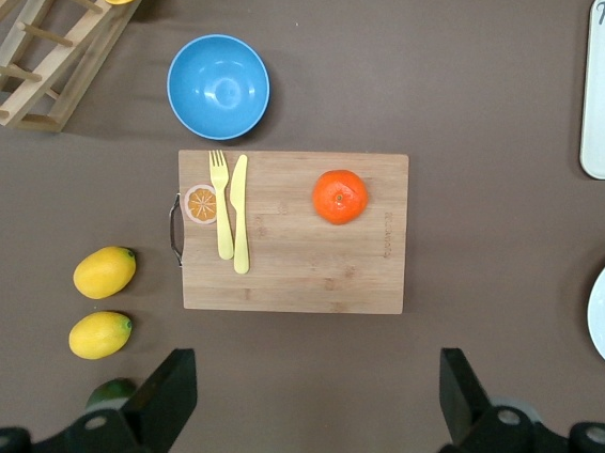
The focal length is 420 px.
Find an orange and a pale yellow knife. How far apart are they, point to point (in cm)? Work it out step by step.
Orange: at (340, 196), depth ≈ 54.3 cm
Pale yellow knife: at (241, 260), depth ≈ 60.8 cm
Offset across the image ≈ 17.4 cm
Depth offset = 60.8 − 54.3 = 6.5 cm
Distance = √(offset across the image² + depth offset²) = √(17.4² + 6.5²) = 18.6 cm
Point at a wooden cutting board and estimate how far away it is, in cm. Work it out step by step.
Location: (314, 265)
Edges: (184, 228), (404, 234)
Apparent span = √((404 − 184)² + (234 − 228)²) = 220 px
Physical span ≈ 32.2 cm
Depth = focal length × physical span ÷ apparent span = 420 × 32.2 ÷ 220 = 61.5 cm
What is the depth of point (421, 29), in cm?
58.6
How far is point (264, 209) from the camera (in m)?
0.602
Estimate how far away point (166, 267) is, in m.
0.627
